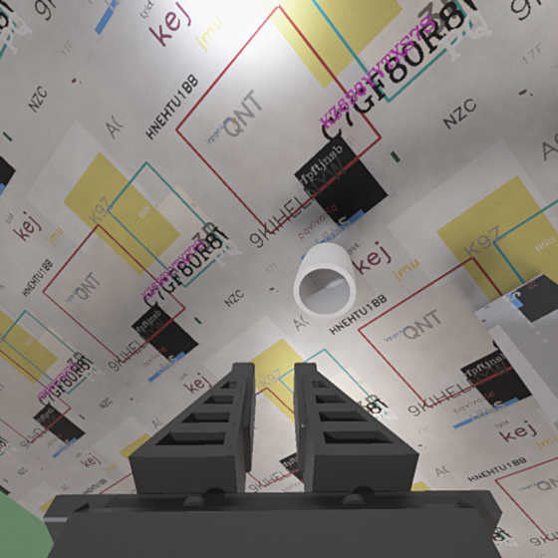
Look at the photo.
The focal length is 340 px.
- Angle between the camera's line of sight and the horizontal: 64°
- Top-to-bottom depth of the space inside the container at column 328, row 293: 3.2 cm
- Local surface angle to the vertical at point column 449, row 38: 90°
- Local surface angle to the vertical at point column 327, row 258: 0°
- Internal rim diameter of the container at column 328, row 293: 2.6 cm
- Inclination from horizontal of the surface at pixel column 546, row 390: 90°
